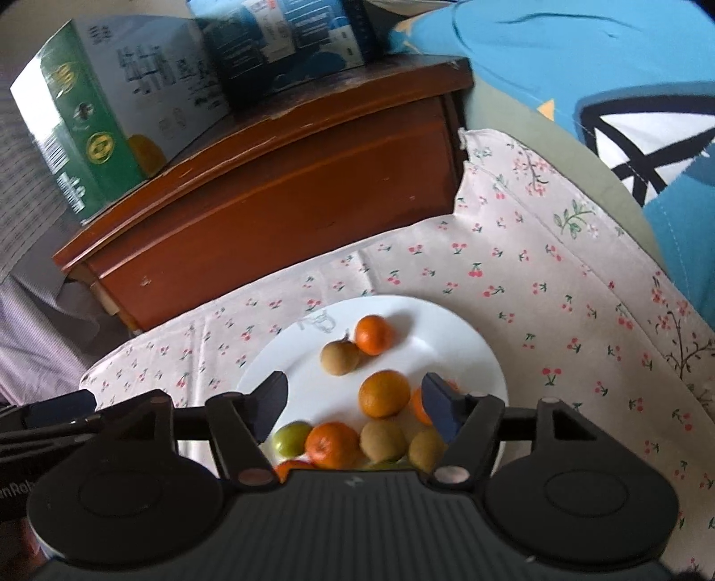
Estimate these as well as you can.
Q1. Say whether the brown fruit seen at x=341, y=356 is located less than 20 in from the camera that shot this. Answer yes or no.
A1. Yes

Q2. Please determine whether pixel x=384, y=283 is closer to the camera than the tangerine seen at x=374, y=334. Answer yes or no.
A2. No

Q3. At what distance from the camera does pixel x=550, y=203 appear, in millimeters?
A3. The depth is 200 mm.

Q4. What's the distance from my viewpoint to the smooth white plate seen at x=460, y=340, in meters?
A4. 0.227 m or so.

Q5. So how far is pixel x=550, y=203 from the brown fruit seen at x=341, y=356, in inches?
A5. Estimated: 7.4 in.

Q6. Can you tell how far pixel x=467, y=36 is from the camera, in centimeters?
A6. It's roughly 20.4 cm from the lens.

